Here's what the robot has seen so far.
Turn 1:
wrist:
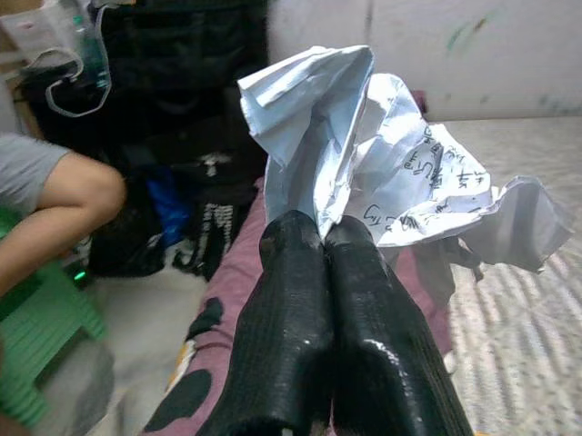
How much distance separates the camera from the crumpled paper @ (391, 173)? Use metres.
0.133
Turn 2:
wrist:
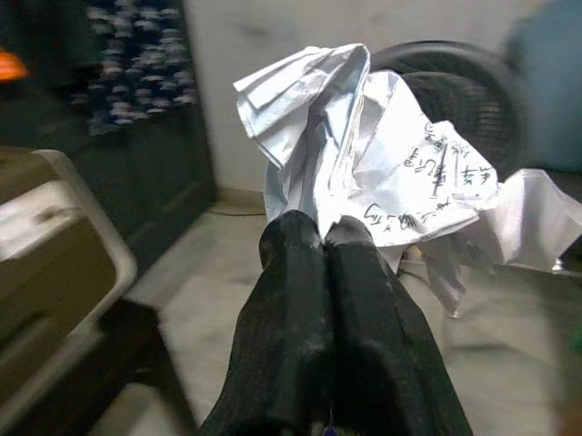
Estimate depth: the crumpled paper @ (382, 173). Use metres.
0.121
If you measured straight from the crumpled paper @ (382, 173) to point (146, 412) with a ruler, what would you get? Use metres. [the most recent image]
0.939
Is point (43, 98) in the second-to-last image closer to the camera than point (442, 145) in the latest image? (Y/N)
N
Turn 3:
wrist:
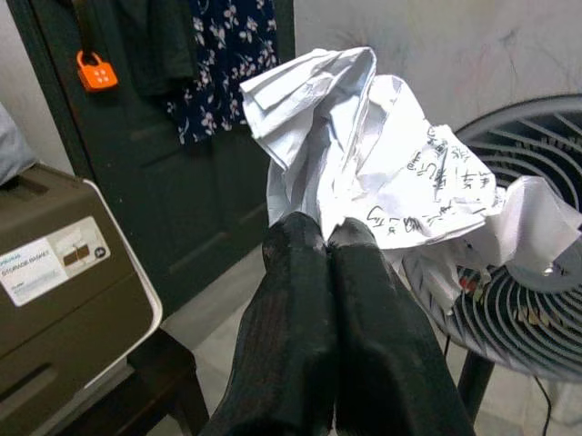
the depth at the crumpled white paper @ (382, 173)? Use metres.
0.126
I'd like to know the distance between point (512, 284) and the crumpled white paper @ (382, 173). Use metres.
0.288
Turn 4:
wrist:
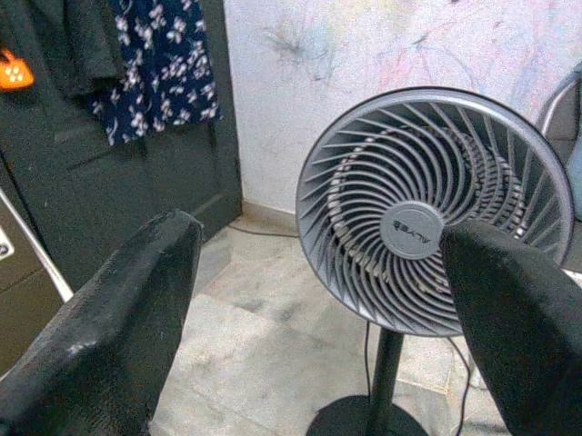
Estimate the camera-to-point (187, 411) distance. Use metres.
0.859
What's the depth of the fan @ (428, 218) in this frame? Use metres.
0.356
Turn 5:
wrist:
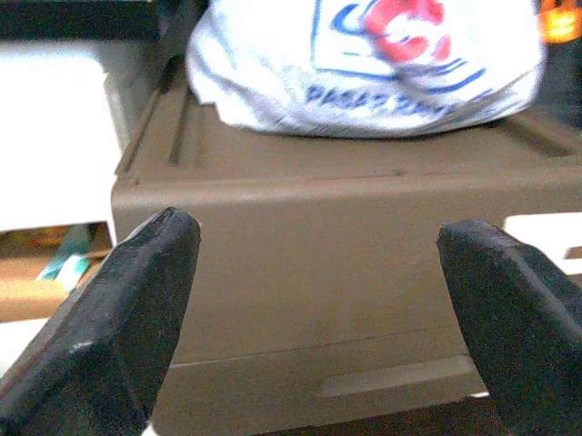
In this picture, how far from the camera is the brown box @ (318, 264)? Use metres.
0.234
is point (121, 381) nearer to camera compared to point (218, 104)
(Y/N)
Y
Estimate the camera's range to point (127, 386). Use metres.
0.062
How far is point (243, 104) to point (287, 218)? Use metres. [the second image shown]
0.043
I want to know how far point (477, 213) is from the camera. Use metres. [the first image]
0.128
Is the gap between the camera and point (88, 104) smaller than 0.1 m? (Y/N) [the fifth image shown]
N
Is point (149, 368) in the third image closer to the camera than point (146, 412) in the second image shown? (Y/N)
Y
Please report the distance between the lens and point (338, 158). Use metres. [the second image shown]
0.102
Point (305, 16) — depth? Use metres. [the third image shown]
1.182
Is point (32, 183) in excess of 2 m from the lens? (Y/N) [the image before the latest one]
N
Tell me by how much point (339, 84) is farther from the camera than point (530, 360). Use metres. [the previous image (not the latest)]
1.069
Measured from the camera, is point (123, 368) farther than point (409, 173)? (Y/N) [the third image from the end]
Y
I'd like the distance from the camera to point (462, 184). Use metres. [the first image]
0.137
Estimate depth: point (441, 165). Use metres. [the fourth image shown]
0.346
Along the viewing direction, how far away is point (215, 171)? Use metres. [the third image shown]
1.103
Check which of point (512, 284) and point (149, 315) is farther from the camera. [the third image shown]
point (149, 315)
